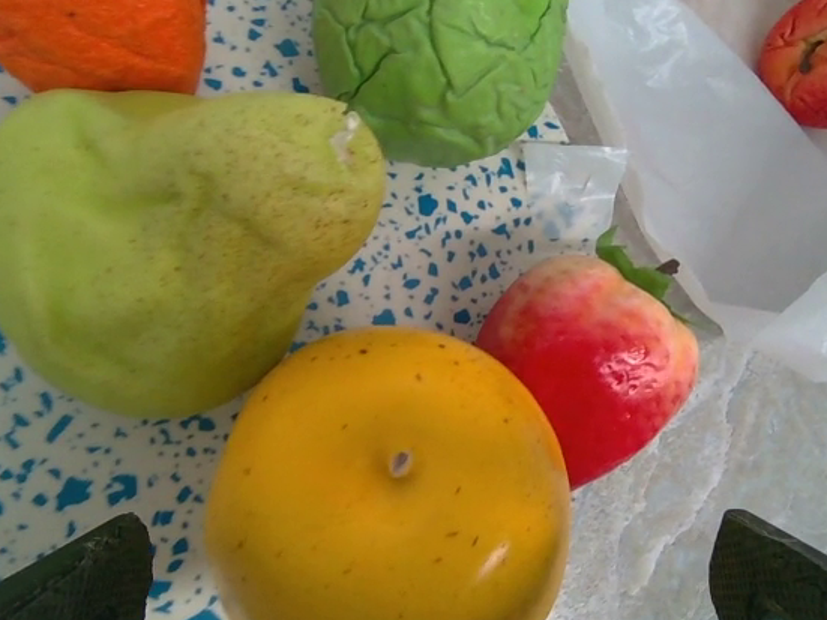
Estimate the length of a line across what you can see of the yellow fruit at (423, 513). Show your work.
Physical size: about 6.7 cm
Endpoints: (206, 513), (569, 513)
Size in the image = 569 - 206 = 363 px
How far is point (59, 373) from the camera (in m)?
0.11
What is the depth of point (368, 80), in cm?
15.0
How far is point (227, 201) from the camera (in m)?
0.09
